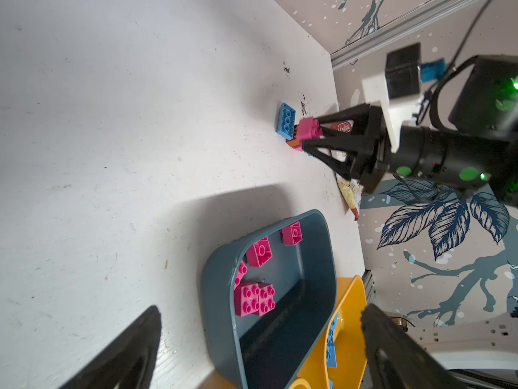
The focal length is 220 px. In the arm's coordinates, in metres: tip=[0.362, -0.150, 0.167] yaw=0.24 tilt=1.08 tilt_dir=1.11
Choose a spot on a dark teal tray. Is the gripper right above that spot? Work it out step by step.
Dark teal tray: at (259, 349)
Going straight down, the gripper lands at: (120, 287)
Gap right in the image: about 0.178 m
Gap up in the image: about -0.089 m
Image right, in the arm's axes = (cos(yaw), sin(yaw)) = (cos(0.24), sin(0.24)) = (0.971, 0.238)
Image up, in the arm's axes = (-sin(yaw), cos(yaw)) = (-0.238, 0.971)
Move = gap right * image right + gap up * image up = 0.178 * (0.971, 0.238) + (-0.089) * (-0.238, 0.971) = (0.194, -0.044) m
New position = tip + move = (0.362, -0.150) + (0.194, -0.044) = (0.556, -0.194) m
Length of the move = sqrt(0.194^2 + (-0.044)^2) = 0.199 m
Lined up (within 0.02 m)? 0.199 >= 0.02, so no
